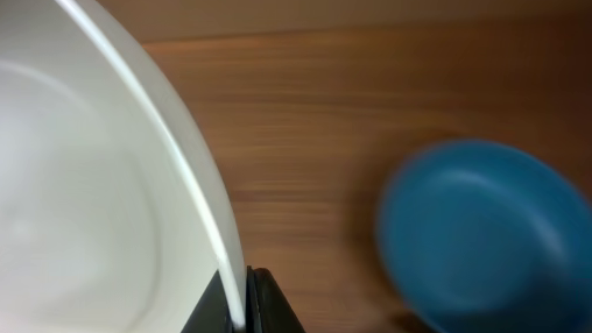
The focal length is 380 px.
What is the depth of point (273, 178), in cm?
44.0
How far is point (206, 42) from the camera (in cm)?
52.1
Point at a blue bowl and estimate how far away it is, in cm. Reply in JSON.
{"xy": [493, 242], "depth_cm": 39.2}
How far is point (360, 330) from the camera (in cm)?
37.3
